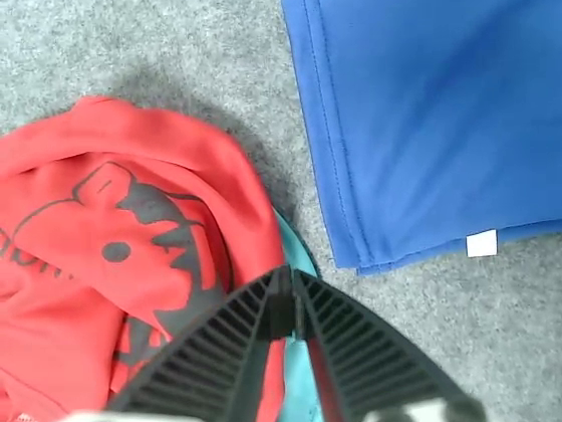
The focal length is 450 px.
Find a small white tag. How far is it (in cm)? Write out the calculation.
Pixel: (480, 244)
Endpoints: (467, 244), (497, 242)
Span in pixels = sqrt((497 - 467)**2 + (244 - 242)**2) = 30 px
Actual span ~ 1.5 cm
Distance from the camera = focal length * actual span / span in pixels = 450 * 1.5 / 30 = 22.5 cm
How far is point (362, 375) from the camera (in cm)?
8.9
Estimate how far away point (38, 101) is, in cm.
26.6
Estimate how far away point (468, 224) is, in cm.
23.3
